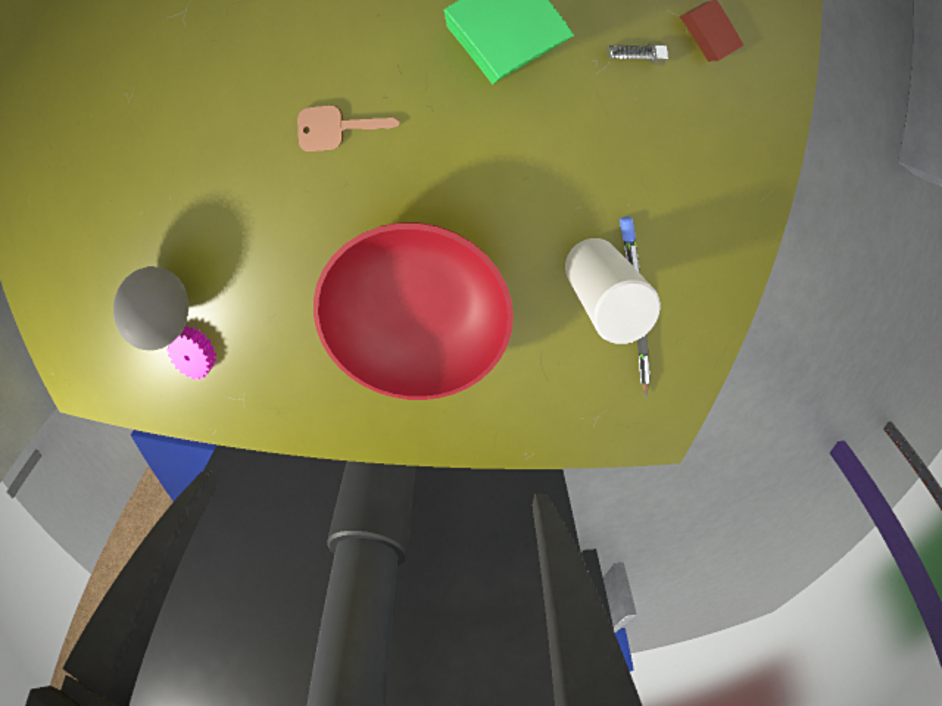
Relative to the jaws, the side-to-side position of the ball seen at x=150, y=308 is 15.9 centimetres to the left.
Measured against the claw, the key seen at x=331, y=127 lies left.
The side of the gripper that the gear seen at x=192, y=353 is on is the left.
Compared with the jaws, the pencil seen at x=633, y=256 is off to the right.
